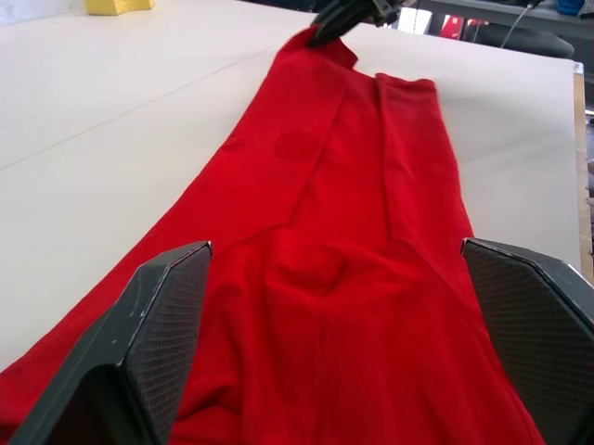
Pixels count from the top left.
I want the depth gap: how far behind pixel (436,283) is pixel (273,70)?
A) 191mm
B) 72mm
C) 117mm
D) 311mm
A
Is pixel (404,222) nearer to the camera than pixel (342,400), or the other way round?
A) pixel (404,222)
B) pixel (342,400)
B
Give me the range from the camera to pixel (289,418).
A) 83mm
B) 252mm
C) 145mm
C
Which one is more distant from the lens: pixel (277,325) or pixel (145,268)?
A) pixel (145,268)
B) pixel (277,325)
B
